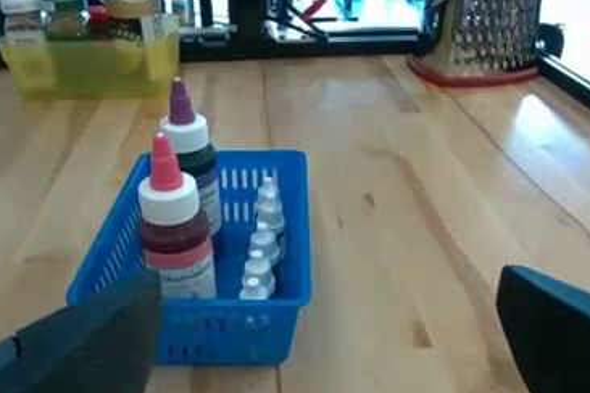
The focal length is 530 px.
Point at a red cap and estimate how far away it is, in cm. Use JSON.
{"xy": [165, 176], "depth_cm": 24.1}
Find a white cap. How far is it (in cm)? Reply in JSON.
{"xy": [18, 2], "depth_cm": 55.3}
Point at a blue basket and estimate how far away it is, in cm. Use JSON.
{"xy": [223, 330], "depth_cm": 25.2}
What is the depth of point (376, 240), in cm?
37.1
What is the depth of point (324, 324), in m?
0.305
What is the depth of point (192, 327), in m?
0.249
